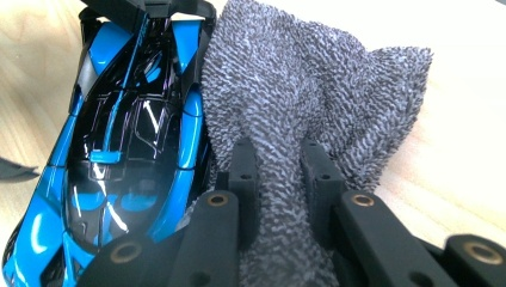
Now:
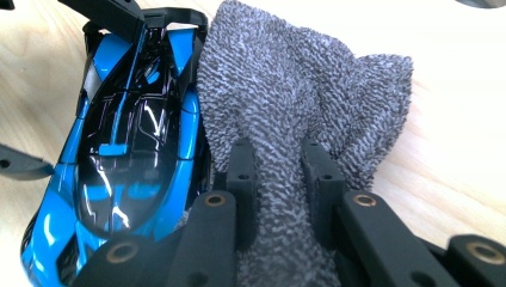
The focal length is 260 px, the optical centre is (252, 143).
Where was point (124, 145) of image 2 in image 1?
[118, 152]
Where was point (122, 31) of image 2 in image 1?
[121, 20]
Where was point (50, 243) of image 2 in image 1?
[36, 253]
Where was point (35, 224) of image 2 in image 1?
[18, 233]
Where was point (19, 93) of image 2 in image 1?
[13, 82]
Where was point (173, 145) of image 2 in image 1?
[172, 152]
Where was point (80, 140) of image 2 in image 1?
[71, 142]
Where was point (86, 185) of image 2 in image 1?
[76, 193]
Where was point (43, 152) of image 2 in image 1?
[36, 148]
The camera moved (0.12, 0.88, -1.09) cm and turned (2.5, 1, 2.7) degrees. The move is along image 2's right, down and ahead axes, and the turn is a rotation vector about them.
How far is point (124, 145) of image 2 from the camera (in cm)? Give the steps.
Same point in image 1: (118, 152)
Lens distortion: small
Corrected for the turn = (118, 152) rotated by (-2.5, -1, -2.7) degrees = (113, 170)
Parallax in y = 170 − 145 = 25 px
Pixels from centre = 170 − 143 = 27 px
Depth = (focal length × move down − pixels from centre × move ahead) ÷ parallax = (260 × 0.88 − 27 × (-1.09)) ÷ 25 = (228.8 − (-29.43)) ÷ 25 = 258.23 ÷ 25 = 10.3 cm
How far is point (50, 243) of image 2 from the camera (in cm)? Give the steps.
Same point in image 1: (36, 253)
Lens distortion: small
Corrected for the turn = (36, 253) rotated by (-2.5, -1, -2.7) degrees = (30, 279)
Parallax in y = 279 − 243 = 36 px
Pixels from centre = 279 − 143 = 136 px
Depth = (focal length × move down − pixels from centre × move ahead) ÷ parallax = (260 × 0.88 − 136 × (-1.09)) ÷ 36 = (228.8 − (-148.24)) ÷ 36 = 377.04 ÷ 36 = 10.5 cm
